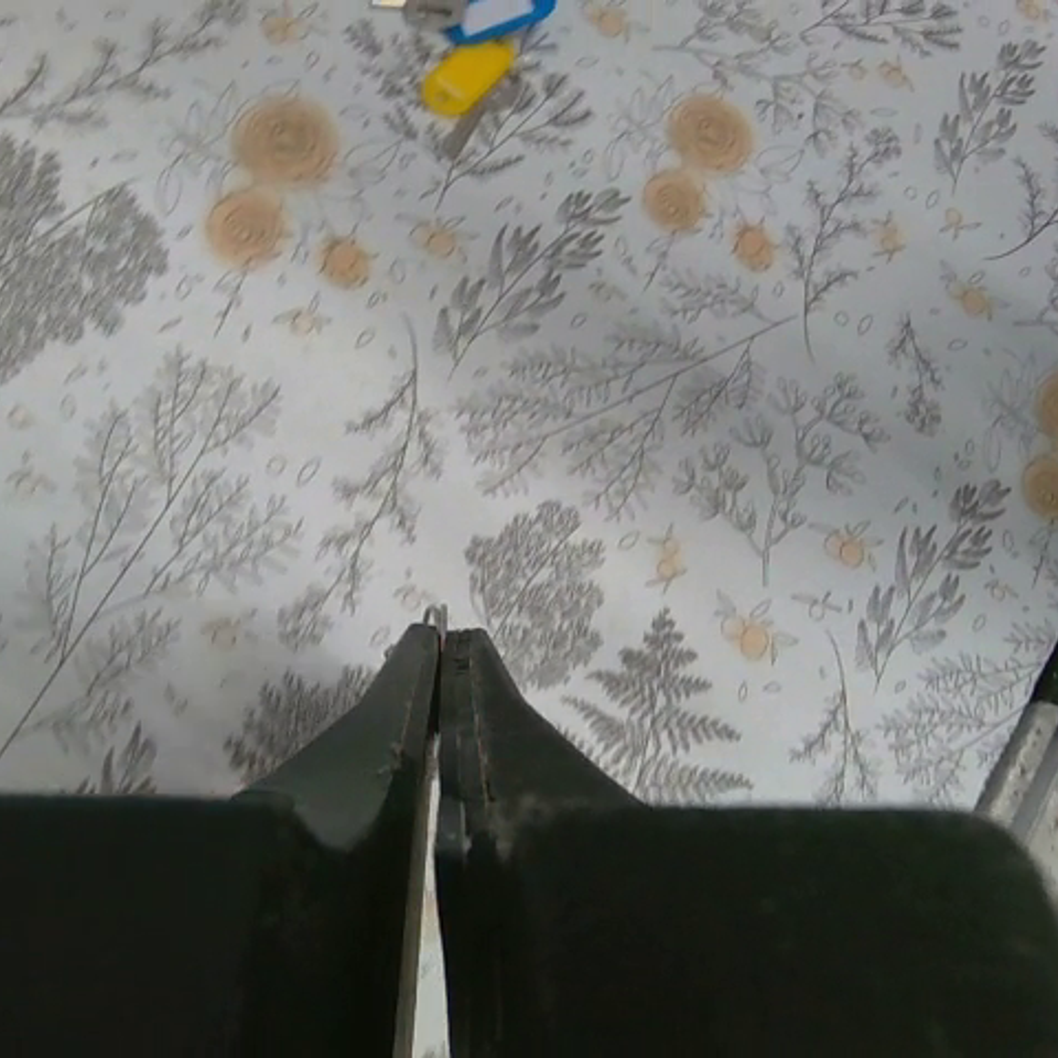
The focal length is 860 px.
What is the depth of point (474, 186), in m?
0.34
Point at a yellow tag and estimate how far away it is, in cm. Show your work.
Position in the image: (468, 71)
Endpoints: (448, 54), (485, 91)
Size in pixels = sqrt((485 - 448)^2 + (91 - 54)^2) = 52 px
Actual size ≈ 2.2 cm
Depth = focal length * actual size / size in pixels = 860 * 2.2 / 52 = 36.4 cm
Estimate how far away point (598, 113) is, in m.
0.36
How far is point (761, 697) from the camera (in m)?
0.32
